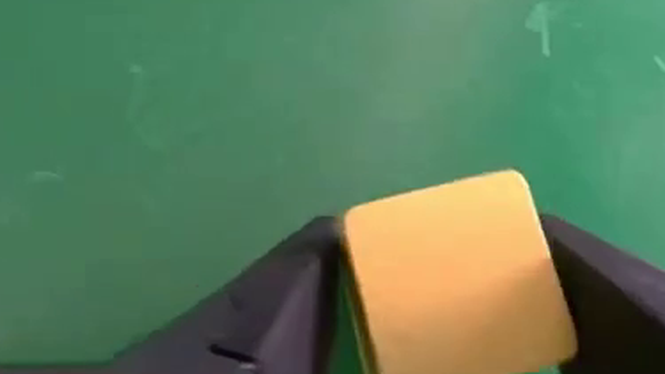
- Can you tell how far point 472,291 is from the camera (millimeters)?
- 84mm
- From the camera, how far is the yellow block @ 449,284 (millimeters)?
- 84mm
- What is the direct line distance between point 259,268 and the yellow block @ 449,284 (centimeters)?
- 2.7cm
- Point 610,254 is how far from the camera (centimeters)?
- 8.5cm
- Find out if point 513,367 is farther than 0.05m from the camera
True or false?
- true
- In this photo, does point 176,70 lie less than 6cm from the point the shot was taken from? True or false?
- false
